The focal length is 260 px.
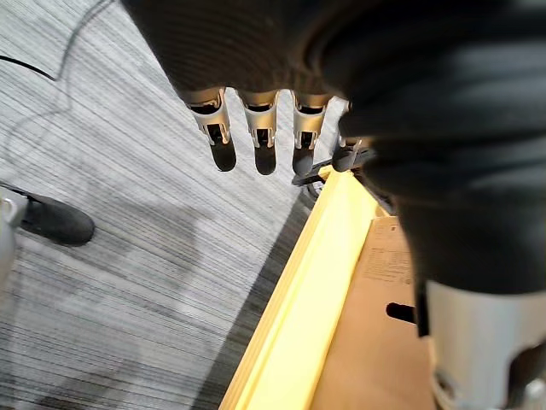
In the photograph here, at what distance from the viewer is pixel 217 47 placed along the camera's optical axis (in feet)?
0.214

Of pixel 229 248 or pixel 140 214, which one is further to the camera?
pixel 229 248

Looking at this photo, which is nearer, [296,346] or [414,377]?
[414,377]

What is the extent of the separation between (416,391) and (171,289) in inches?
19.19

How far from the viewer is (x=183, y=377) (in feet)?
1.869

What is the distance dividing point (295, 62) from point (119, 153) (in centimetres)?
56.8

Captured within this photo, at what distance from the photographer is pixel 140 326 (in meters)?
0.527

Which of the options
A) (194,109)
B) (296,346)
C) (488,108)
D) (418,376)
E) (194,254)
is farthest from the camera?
(194,254)

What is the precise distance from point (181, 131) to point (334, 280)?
1.558 ft

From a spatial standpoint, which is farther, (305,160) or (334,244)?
(334,244)

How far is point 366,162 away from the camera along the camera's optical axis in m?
0.061

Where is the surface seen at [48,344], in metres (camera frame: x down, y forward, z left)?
(0.231, 0.449, 0.409)

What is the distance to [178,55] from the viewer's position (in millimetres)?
70

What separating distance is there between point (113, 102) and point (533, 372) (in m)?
0.657

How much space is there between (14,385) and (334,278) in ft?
1.964

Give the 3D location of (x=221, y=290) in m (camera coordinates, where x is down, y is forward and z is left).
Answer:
(0.188, 0.624, 0.144)

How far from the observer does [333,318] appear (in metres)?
0.541

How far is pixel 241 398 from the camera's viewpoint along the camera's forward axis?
1.408 ft

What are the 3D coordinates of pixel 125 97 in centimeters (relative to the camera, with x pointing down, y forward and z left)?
(-23.6, 52.9, 31.8)

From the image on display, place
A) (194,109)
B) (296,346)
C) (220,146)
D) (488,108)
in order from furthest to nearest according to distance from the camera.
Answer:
(296,346), (220,146), (194,109), (488,108)

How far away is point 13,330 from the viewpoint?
424 millimetres

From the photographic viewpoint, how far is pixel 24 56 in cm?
44.5

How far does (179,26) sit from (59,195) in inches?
21.86
